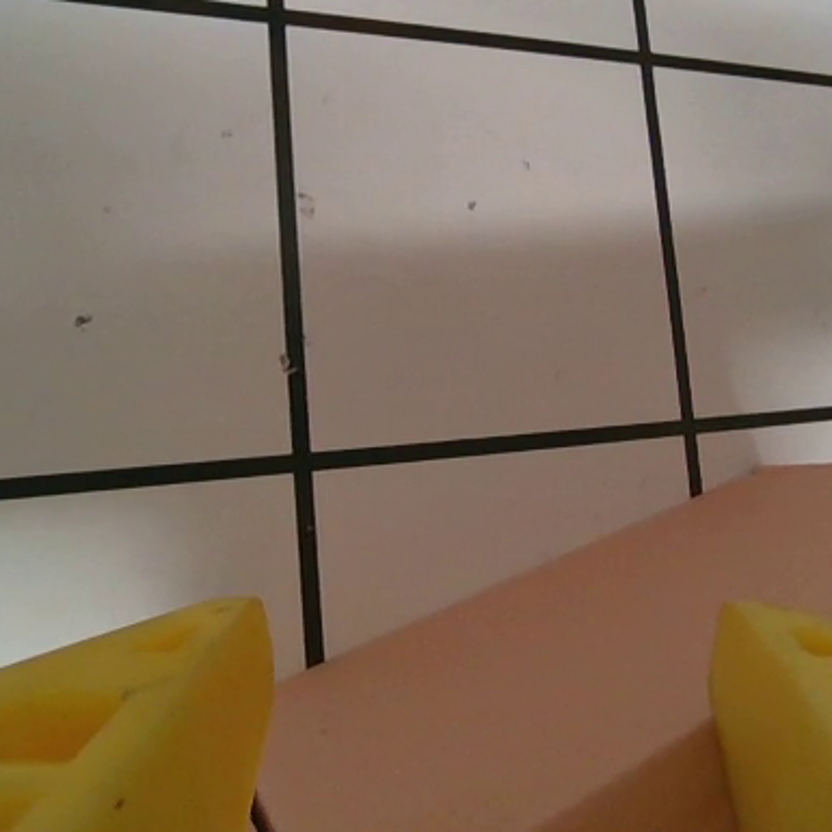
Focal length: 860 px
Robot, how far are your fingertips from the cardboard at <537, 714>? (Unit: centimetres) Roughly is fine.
Approx. 2 cm.
